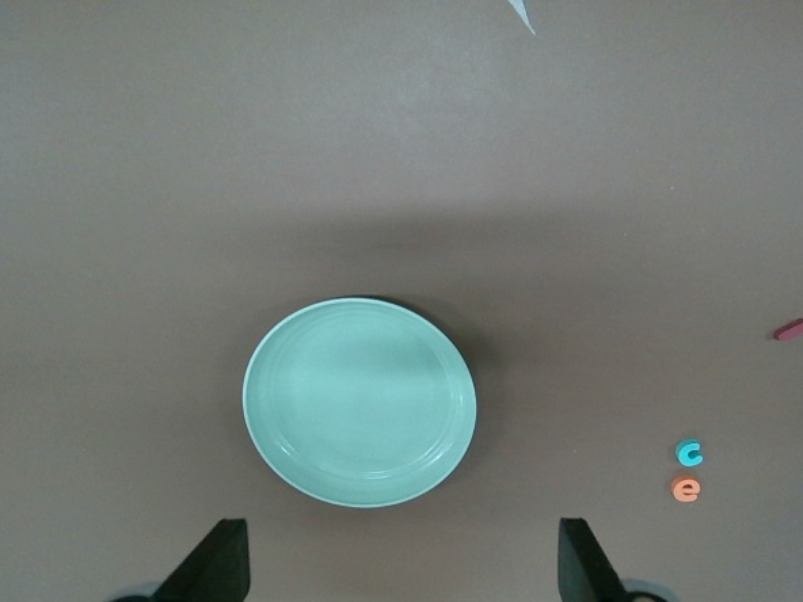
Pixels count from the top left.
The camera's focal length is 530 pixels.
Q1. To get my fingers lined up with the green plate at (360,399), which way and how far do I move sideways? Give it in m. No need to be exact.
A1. Probably 0.06 meters left.

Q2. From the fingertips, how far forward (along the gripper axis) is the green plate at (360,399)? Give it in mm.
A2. That'd be 302 millimeters.

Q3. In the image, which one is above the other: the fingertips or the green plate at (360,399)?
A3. The green plate at (360,399) appears above the fingertips in the image.

